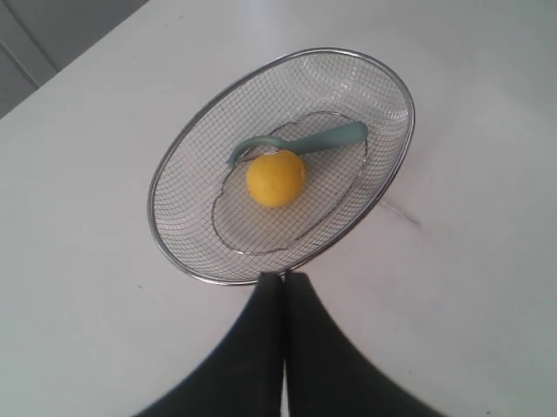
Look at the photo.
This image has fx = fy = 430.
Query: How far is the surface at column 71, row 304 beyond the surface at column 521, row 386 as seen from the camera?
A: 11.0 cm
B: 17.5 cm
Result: A
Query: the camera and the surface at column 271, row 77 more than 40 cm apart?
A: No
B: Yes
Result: B
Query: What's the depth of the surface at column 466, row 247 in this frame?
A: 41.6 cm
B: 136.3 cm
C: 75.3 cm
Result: A
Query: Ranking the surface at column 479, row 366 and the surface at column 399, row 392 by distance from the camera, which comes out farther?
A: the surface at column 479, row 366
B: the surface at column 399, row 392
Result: A
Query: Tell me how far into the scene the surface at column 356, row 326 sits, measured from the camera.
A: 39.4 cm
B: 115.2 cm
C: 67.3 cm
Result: A
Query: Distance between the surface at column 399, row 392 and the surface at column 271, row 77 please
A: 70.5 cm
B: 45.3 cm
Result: B
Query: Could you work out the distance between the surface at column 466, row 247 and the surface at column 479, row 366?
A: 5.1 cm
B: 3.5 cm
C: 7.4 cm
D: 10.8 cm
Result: D
